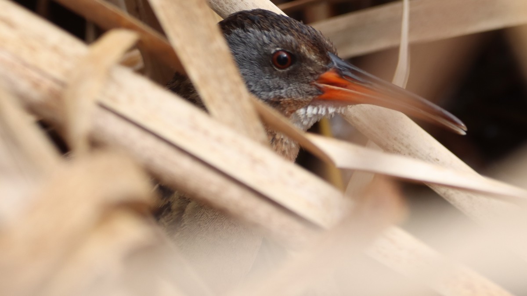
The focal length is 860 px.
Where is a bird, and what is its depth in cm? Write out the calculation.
Location: (297, 84)
Edges: (170, 89), (455, 116)
Size in pixels = sqrt((455 - 170)^2 + (116 - 89)^2) = 286 px
True size: about 7.0 cm
Depth = focal length * true size / size in pixels = 860 * 7.0 / 286 = 21.0 cm
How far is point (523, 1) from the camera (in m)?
0.194
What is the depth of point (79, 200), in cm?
12.1
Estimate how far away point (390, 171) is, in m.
0.142
